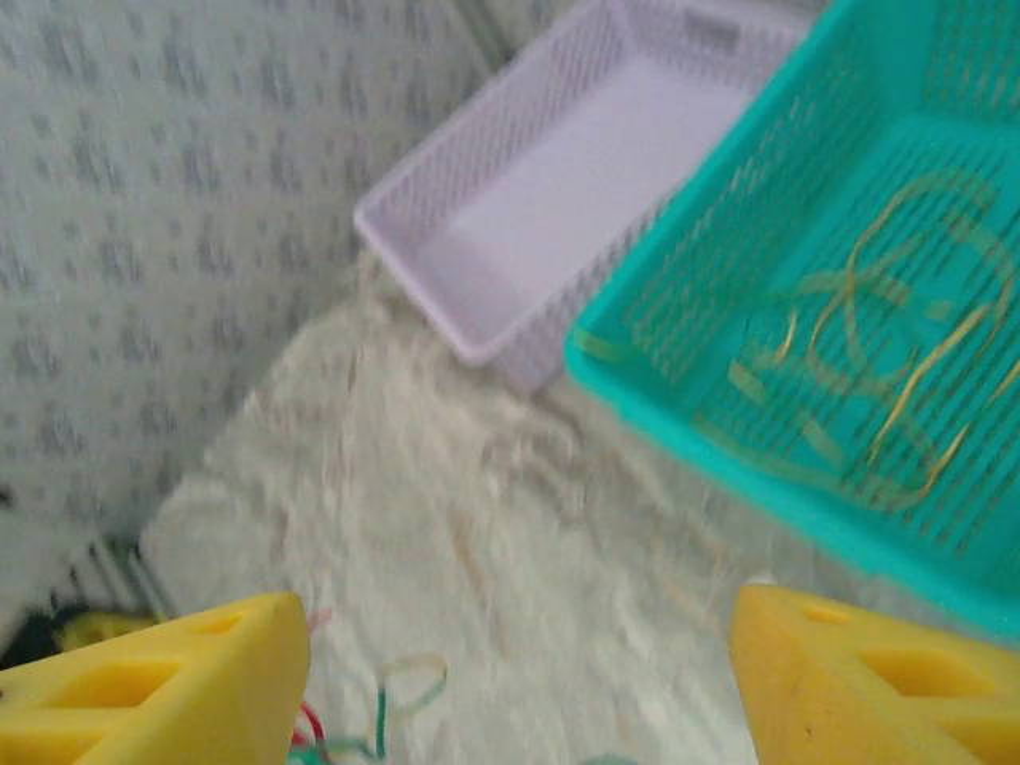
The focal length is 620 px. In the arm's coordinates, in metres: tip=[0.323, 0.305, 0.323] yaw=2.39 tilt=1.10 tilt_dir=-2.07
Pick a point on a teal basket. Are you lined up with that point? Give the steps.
Teal basket: pixel (808, 327)
Spot straight below the gripper: (774, 744)
Gap right in the picture ≈ 0.081 m
Gap up in the picture ≈ 0.237 m
Picture right, in the arm's axes = (cos(yaw), sin(yaw)) = (cos(2.39), sin(2.39)) = (-0.731, 0.683)
Picture up, in the arm's axes = (-sin(yaw), cos(yaw)) = (-0.683, -0.731)
Move = gap right * picture right + gap up * picture up = 0.081 * (-0.731, 0.683) + 0.237 * (-0.683, -0.731) = (-0.221, -0.118) m
New position = tip + move = (0.323, 0.305) + (-0.221, -0.118) = (0.102, 0.187) m
Distance to move = sqrt((-0.221)^2 + (-0.118)^2) = 0.251 m
Lined up (within 0.02 m)? 0.251 >= 0.02, so no
